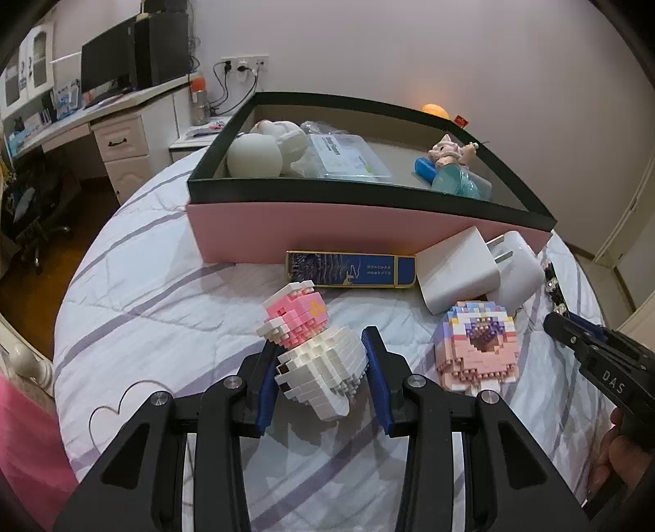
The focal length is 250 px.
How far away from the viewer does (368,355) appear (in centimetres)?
10.1

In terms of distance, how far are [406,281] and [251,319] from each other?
9.2 cm

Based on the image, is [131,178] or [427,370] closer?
[427,370]

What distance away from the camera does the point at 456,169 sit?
167 mm

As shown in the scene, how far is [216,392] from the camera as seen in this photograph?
0.231ft

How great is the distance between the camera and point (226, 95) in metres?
1.01

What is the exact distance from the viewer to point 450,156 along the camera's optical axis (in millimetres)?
217

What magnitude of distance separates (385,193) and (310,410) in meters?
0.11

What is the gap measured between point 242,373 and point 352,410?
5.4 cm

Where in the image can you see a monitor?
(107,70)

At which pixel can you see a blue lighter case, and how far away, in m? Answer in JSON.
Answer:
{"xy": [348, 268], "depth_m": 0.141}

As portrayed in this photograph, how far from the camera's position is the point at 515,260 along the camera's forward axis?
123 millimetres

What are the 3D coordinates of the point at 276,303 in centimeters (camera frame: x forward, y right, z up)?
(9.7, -1.7, -1.3)

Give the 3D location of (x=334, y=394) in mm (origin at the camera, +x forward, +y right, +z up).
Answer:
(80, 5, -44)

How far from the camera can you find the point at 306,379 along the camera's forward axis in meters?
0.08

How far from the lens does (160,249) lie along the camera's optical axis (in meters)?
0.15

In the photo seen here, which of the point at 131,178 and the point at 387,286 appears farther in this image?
the point at 131,178

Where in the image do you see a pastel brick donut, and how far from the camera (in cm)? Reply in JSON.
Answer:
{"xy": [477, 344], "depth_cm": 10.9}

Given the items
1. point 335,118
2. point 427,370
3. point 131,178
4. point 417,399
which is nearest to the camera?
point 417,399

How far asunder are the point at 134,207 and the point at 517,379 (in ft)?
1.07
